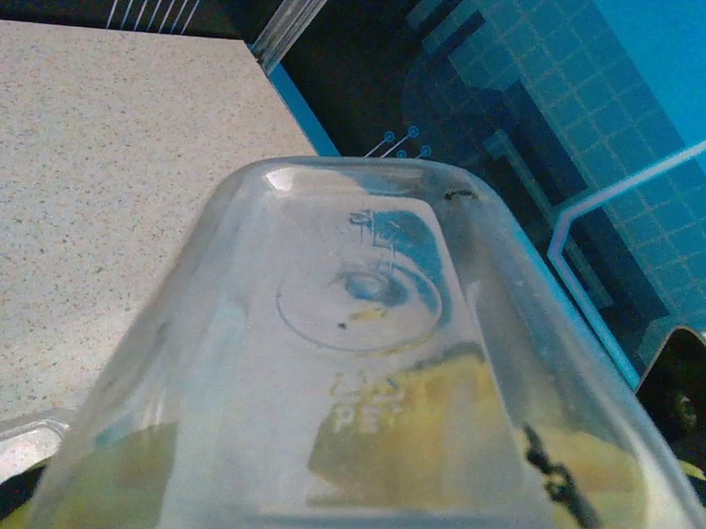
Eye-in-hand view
The image puts point [531, 216] at a depth of 24.4 in.
The image puts point [180, 38] at a depth of 23.8 in.
The image puts point [355, 65] at a depth of 27.1 in.
The image puts point [238, 94] at a depth of 24.9 in.
The image puts point [115, 226] at a depth of 16.6 in.
